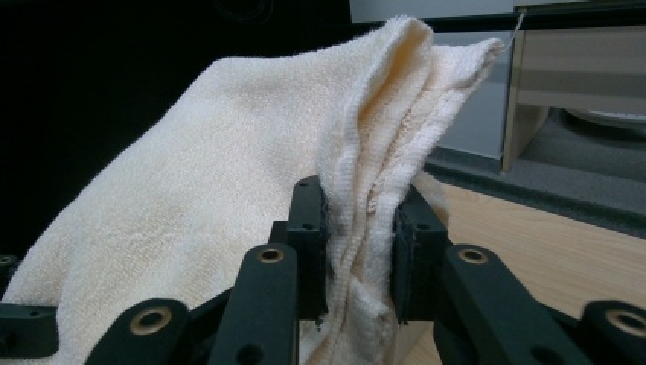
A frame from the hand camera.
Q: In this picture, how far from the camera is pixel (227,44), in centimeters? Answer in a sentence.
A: From the viewpoint of this photo, pixel (227,44) is 114.6 centimeters away.
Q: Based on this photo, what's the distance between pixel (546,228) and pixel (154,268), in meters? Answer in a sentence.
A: The Euclidean distance from pixel (546,228) to pixel (154,268) measures 0.446 meters.
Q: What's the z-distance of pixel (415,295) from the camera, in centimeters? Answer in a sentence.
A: Measured from the camera, pixel (415,295) is 7.7 centimeters away.
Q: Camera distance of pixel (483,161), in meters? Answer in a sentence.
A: In this image, the depth of pixel (483,161) is roughly 1.453 meters.
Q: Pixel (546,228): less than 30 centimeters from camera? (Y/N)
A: N
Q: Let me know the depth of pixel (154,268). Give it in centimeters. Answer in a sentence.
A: Pixel (154,268) lies at roughly 11.6 centimeters from the camera.
